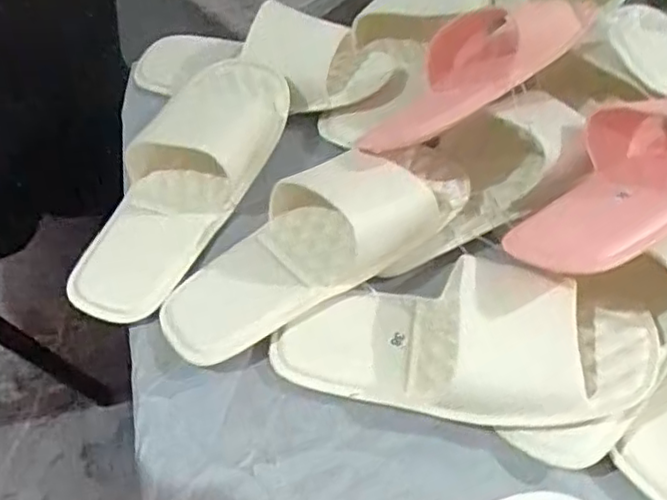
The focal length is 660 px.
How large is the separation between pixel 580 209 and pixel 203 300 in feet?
0.84

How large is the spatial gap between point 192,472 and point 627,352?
269 mm

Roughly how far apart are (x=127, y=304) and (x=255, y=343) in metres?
0.10

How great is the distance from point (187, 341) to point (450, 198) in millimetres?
207

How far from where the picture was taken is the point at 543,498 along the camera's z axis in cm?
37.6

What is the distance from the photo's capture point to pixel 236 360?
1.409 ft

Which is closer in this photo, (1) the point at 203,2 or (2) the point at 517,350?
(2) the point at 517,350

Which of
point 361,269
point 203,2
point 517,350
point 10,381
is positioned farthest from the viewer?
point 10,381

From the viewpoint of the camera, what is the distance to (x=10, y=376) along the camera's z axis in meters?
1.13

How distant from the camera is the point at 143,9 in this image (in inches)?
26.85

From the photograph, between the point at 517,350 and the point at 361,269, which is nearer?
the point at 517,350

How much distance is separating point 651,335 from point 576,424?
0.07 metres

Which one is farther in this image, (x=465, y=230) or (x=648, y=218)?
(x=465, y=230)

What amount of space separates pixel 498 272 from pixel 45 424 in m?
0.95

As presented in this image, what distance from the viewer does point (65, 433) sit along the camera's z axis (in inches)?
42.82

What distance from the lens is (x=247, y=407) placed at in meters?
0.42

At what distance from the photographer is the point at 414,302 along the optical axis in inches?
17.85

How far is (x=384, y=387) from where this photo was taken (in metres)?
0.41

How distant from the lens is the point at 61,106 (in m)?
0.68

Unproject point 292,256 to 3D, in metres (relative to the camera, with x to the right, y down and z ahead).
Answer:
(-0.029, 0.005, 0.461)

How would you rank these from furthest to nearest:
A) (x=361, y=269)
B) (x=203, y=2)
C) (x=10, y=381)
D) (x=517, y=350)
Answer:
1. (x=10, y=381)
2. (x=203, y=2)
3. (x=361, y=269)
4. (x=517, y=350)

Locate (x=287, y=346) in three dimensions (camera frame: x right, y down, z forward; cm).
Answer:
(-3.0, 6.3, 42.8)

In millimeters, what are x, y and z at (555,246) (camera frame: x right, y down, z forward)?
(132, -2, 398)
